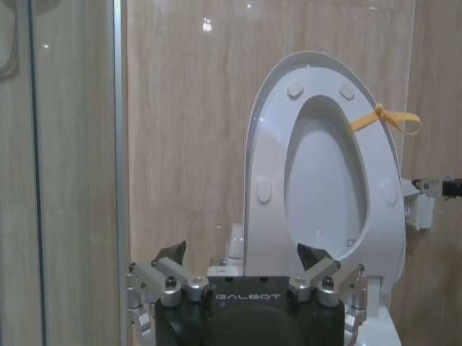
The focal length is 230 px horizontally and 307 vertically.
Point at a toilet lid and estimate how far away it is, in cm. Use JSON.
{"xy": [323, 183], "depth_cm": 59.3}
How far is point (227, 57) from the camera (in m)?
0.83
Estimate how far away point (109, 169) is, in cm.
77.8
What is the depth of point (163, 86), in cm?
82.4
